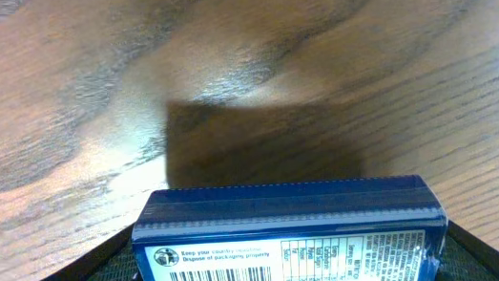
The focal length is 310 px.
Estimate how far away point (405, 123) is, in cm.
9.4
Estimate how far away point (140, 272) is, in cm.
6.6
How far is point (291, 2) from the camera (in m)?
0.08
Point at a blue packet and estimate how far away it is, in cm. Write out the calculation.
Pixel: (338, 238)
Edge pixels: (132, 236), (444, 236)
Apparent size = 444 − 132 = 312 px
Physical size ≈ 6.8 cm
Depth = focal length × physical size ÷ apparent size = 310 × 6.8 ÷ 312 = 6.8 cm
